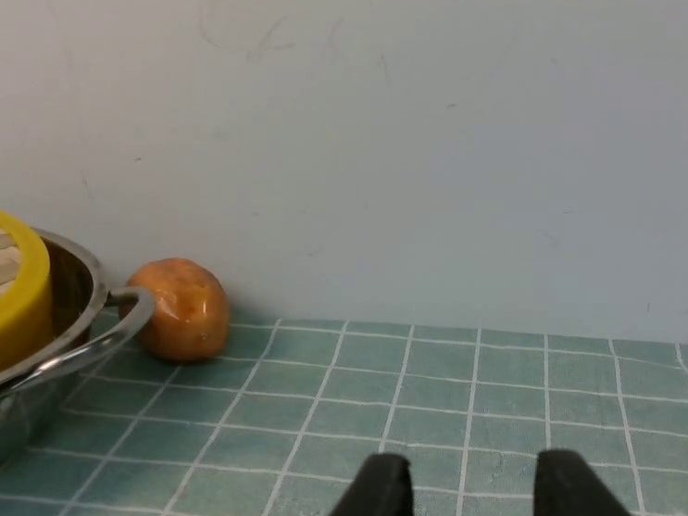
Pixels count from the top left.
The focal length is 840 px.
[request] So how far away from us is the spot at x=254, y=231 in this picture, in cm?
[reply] ~59.1 cm
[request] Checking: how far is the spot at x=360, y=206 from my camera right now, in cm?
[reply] ~56.5 cm
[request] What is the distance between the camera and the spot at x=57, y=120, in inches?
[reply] ~23.1 in
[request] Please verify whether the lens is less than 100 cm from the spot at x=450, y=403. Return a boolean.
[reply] True
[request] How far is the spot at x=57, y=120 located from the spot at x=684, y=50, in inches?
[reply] ~15.8 in
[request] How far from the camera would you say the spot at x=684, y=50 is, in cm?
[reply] ~47.7 cm
